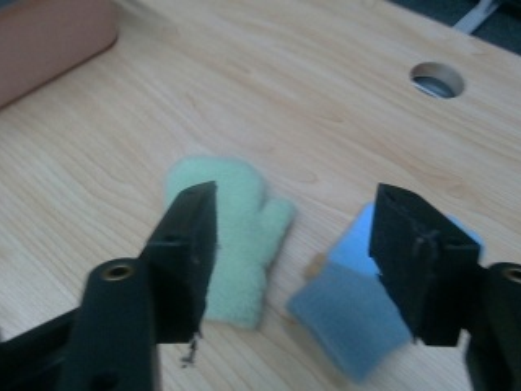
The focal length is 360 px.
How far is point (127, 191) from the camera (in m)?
0.259
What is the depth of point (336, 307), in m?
0.200
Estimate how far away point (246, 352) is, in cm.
20.4
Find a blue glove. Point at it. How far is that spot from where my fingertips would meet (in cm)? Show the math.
Where the fingertips would meet: at (287, 215), depth: about 11.2 cm
Blue glove: at (359, 303), depth: about 20.3 cm
Ahead = object depth - fingertip depth = 20.3 - 11.2 = 9.1 cm
Right of the fingertips: about 4.8 cm
Down from the fingertips: about 5.6 cm
Total distance = sqrt(ahead^2 + right^2 + down^2) = sqrt(9.1^2 + 4.8^2 + 5.6^2) = 11.7 cm
